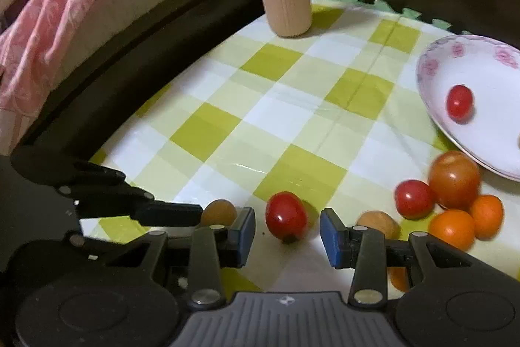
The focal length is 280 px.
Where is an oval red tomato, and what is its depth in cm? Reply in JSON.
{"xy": [287, 221], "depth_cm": 16.7}
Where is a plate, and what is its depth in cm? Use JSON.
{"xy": [517, 96], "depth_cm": 21.7}
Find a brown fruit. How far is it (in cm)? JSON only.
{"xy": [377, 220], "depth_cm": 17.4}
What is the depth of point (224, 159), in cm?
24.4
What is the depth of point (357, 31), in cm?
32.2
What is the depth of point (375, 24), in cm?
32.6
